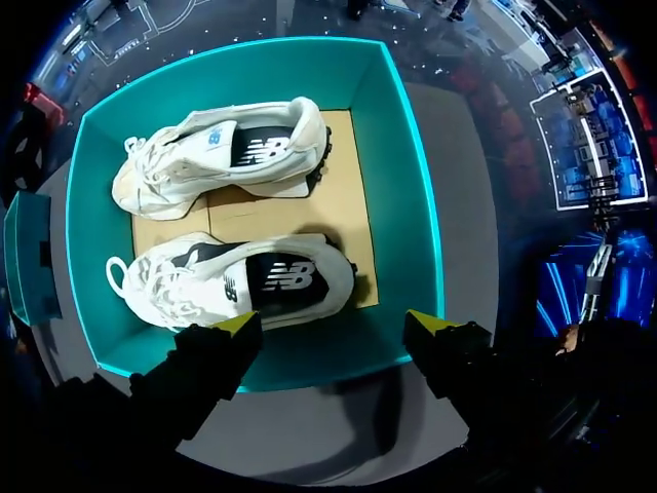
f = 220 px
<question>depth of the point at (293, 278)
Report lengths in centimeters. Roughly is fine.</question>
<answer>22</answer>
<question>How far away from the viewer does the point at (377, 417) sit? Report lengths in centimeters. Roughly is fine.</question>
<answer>29</answer>
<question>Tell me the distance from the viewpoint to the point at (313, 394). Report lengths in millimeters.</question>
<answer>275</answer>
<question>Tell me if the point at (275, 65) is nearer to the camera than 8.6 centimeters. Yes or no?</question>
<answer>no</answer>
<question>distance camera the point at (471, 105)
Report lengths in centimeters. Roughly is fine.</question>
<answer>35</answer>
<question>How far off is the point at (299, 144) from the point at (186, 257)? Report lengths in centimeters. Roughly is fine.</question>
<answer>16</answer>
